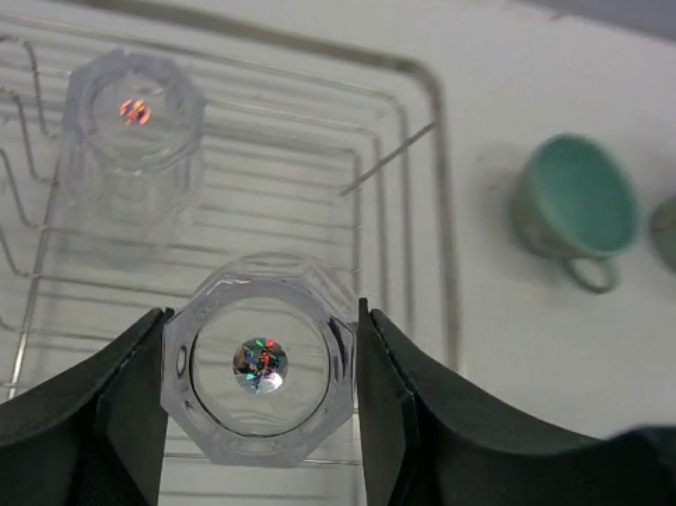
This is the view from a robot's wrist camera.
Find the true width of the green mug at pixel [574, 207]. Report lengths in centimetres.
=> The green mug at pixel [574, 207] measures 9.0 cm across.
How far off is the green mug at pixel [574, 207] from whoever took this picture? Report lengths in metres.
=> Along the camera's viewing axis, the green mug at pixel [574, 207] is 0.421 m out.
